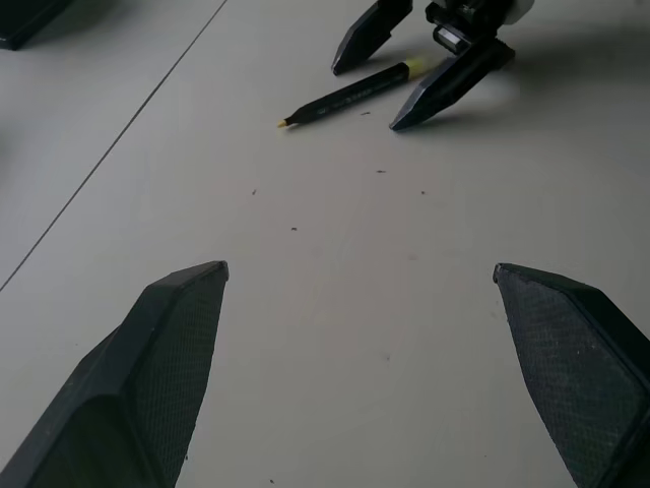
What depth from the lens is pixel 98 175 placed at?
9.75 inches

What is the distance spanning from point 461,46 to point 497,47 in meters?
0.02

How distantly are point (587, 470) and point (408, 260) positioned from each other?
0.15 metres

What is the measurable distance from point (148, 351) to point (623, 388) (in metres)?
0.07

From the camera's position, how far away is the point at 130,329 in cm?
6.4

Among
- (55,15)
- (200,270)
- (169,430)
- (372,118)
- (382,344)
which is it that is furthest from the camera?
(55,15)

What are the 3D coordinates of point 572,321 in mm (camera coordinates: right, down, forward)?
(45, 14, 72)

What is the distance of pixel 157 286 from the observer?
0.07 metres

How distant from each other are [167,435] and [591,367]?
73mm

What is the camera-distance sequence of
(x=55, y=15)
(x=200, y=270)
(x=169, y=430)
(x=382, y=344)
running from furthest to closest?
(x=55, y=15), (x=382, y=344), (x=200, y=270), (x=169, y=430)

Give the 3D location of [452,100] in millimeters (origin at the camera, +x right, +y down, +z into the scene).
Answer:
(77, -88, 240)

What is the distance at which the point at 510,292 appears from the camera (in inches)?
3.75

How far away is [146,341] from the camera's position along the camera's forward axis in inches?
2.44

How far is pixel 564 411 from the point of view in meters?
0.07

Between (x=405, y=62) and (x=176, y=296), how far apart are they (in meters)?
0.26

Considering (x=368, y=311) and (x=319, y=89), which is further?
(x=319, y=89)

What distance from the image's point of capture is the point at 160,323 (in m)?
0.07

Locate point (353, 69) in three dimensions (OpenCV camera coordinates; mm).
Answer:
(21, -127, 287)

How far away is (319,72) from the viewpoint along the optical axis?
0.29m

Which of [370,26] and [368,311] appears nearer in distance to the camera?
[368,311]

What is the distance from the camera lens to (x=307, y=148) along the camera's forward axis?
253mm

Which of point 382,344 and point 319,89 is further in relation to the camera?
point 319,89

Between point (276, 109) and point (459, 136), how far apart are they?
0.402 feet
